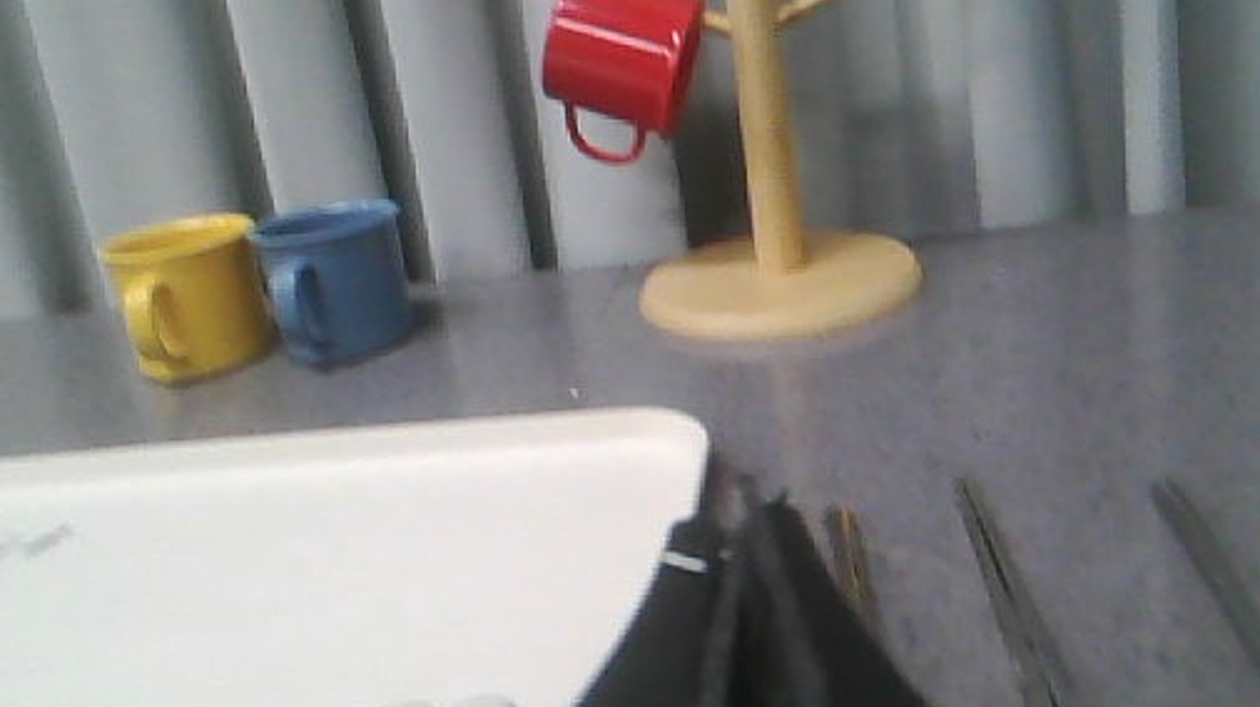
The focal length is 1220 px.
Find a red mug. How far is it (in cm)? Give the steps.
Location: (623, 38)
Endpoints: (544, 55), (685, 86)
Size in pixels = √((685 - 544)² + (86 - 55)²) = 144 px
True size ≈ 7.1 cm
Distance = focal length × true size / size in pixels = 1220 × 7.1 / 144 = 60.2 cm
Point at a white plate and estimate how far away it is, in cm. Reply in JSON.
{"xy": [237, 665], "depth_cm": 36.6}
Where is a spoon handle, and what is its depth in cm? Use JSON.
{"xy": [1206, 553], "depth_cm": 36.3}
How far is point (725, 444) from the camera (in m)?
0.478
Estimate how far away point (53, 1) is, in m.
0.717
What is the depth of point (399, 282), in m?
0.650
